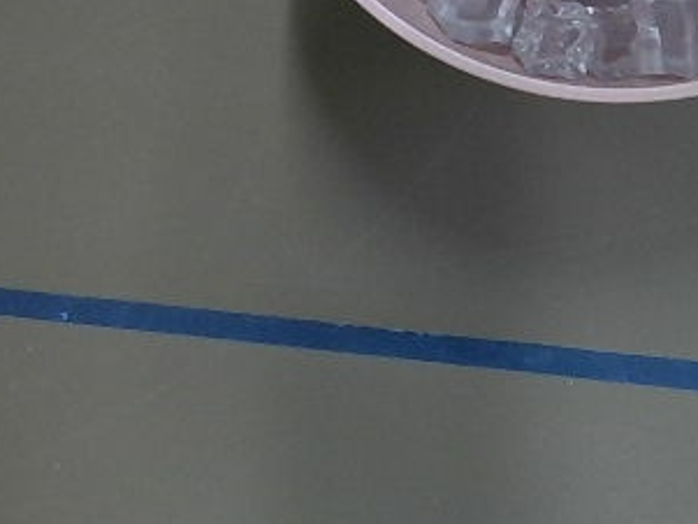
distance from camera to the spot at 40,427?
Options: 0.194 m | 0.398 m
0.398 m
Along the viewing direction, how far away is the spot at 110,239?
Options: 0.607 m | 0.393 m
0.393 m
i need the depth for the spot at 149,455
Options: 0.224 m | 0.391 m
0.391 m
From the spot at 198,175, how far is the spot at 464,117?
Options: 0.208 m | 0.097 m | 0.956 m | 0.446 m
0.097 m
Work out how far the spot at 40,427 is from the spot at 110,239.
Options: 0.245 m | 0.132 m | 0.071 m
0.071 m
